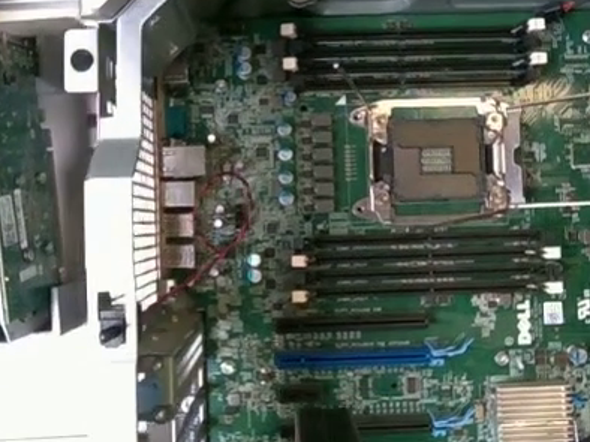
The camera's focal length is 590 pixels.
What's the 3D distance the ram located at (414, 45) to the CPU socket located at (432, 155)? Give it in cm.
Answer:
About 6.8 cm
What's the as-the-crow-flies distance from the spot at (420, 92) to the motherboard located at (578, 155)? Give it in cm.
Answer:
About 10.5 cm
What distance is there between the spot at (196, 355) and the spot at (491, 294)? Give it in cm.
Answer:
About 18.0 cm
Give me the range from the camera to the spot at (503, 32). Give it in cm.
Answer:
About 36.1 cm
